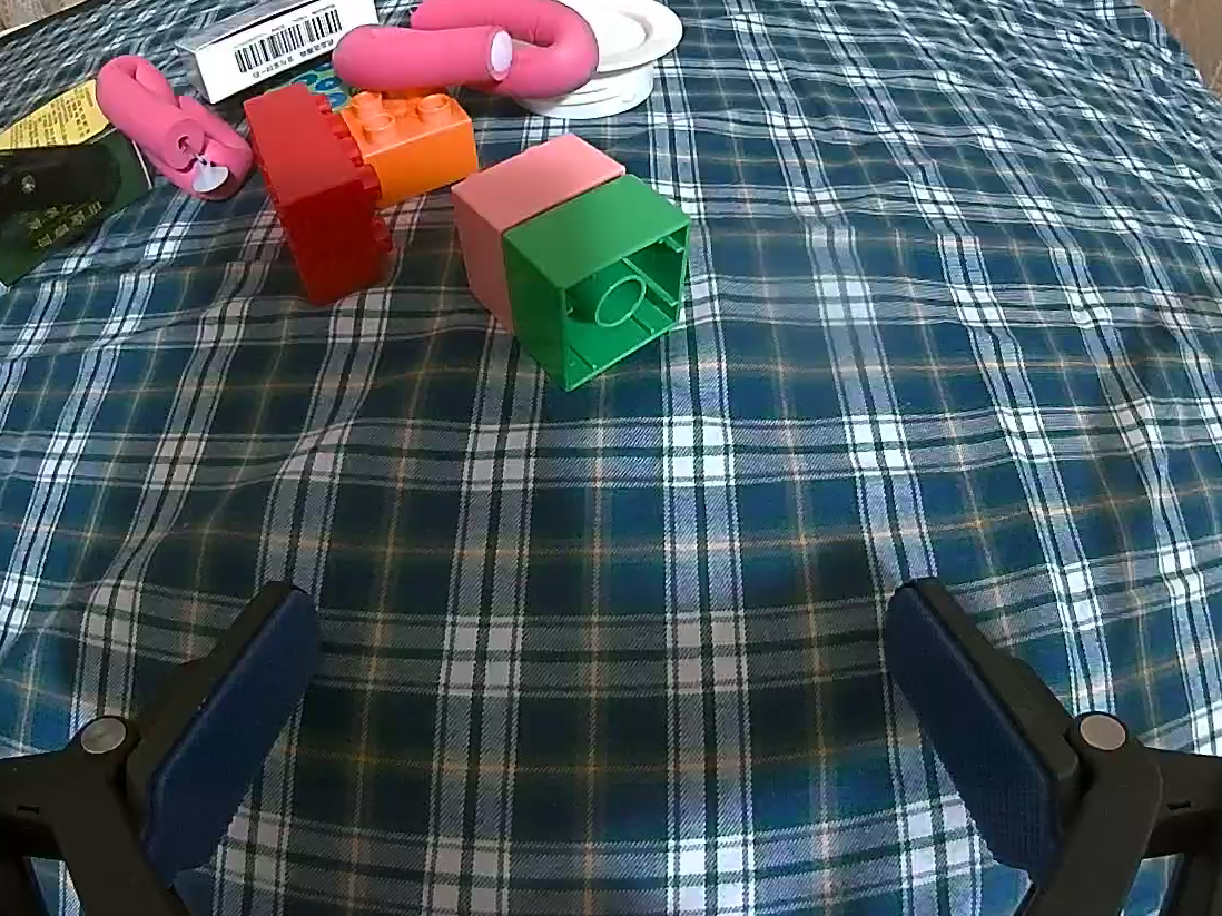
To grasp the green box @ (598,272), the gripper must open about 0.038 meters.
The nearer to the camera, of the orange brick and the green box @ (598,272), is the green box.
